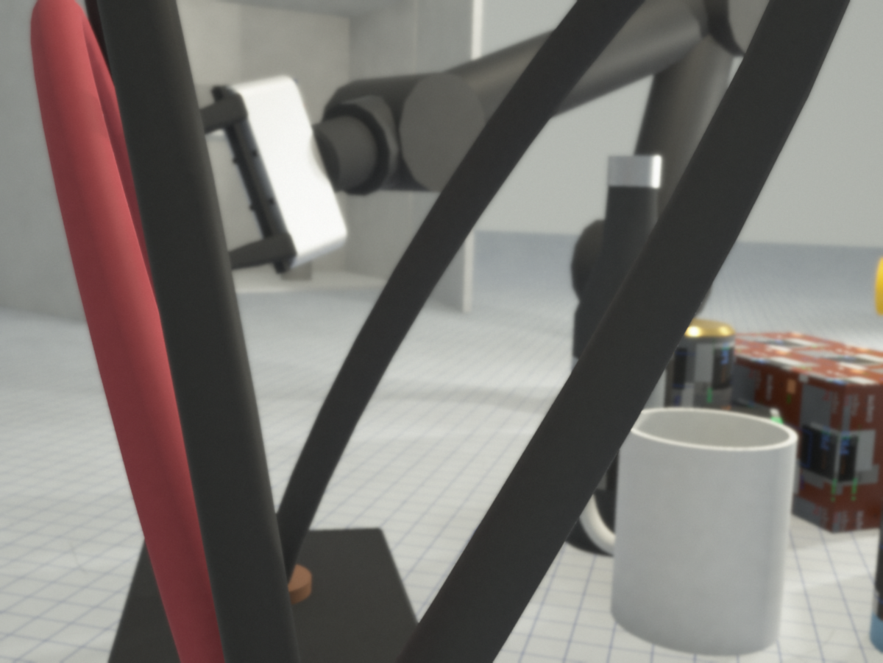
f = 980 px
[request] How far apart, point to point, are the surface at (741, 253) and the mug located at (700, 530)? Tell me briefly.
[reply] 359.4cm or so.
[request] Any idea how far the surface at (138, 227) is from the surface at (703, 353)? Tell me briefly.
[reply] Just about 43.7cm.
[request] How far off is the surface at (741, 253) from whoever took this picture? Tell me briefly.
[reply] Maybe 385.2cm.
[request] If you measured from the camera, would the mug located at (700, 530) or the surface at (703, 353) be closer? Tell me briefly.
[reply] The mug located at (700, 530) is nearer.
